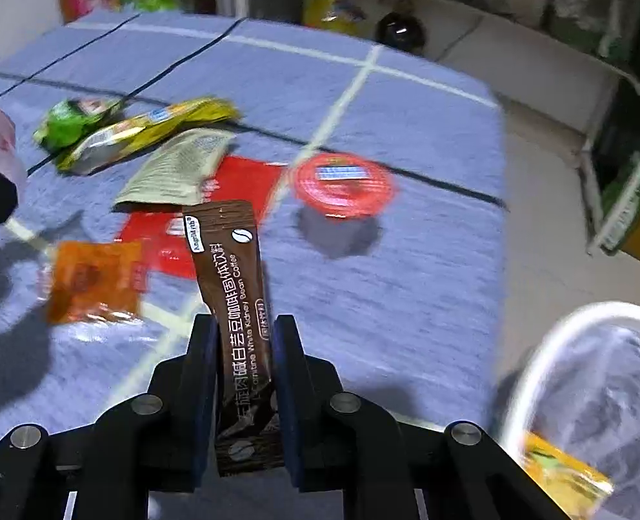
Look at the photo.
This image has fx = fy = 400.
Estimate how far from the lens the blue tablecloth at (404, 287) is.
196 millimeters
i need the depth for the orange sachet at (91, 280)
170 millimeters
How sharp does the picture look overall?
Somewhat soft and slightly blurry
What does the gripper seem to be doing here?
It seems to be picking up a slim packet from a table scattered with wrappers and packets.
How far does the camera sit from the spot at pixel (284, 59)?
348 millimeters
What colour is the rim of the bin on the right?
White
